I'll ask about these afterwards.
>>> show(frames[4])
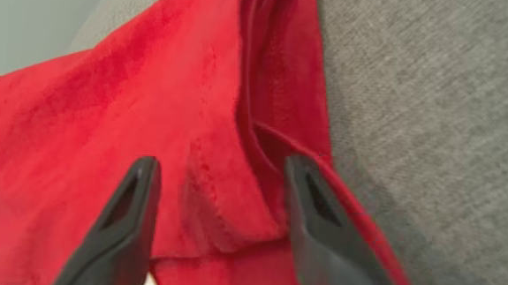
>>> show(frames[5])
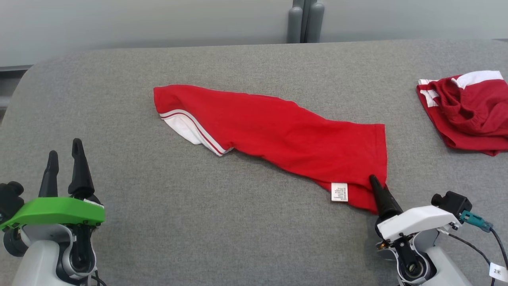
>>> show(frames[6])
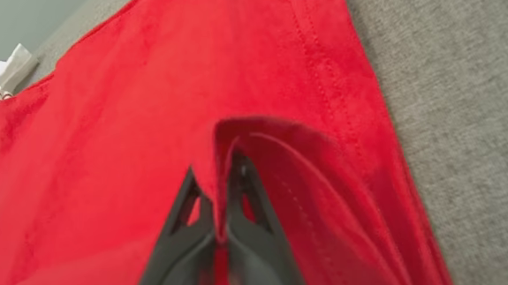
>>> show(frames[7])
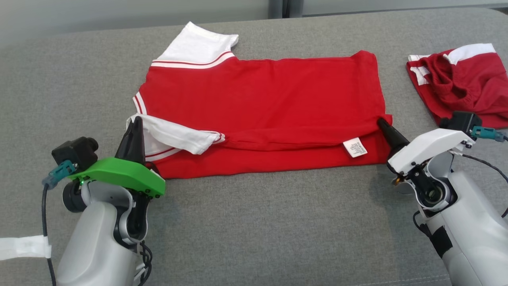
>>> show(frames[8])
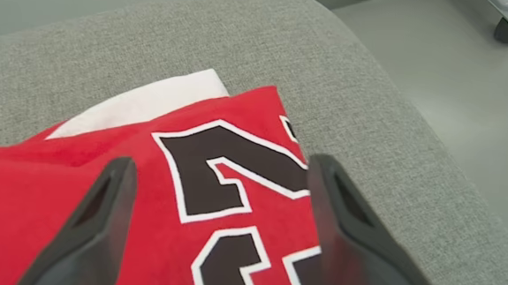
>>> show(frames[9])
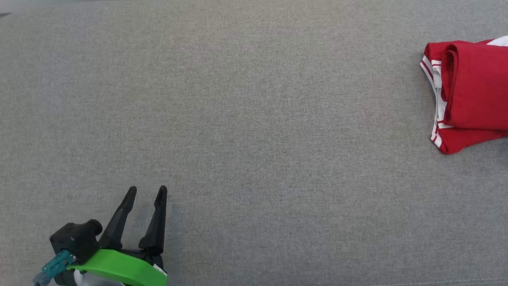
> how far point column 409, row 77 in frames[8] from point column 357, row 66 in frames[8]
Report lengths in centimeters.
46.7cm
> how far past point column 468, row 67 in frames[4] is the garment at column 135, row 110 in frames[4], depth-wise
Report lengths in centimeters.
7.6cm
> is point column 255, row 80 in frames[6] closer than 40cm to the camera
yes
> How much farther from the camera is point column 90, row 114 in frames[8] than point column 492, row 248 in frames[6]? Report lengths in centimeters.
10.7cm
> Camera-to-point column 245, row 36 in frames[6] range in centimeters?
16.3cm
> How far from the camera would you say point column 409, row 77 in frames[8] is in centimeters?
73.8cm
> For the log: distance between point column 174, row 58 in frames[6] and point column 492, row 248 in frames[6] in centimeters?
14.7cm
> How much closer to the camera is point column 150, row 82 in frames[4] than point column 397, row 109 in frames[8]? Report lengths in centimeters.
10.8cm
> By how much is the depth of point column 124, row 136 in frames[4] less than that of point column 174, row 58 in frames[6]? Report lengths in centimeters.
3.1cm
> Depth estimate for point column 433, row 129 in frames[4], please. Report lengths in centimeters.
10.1cm
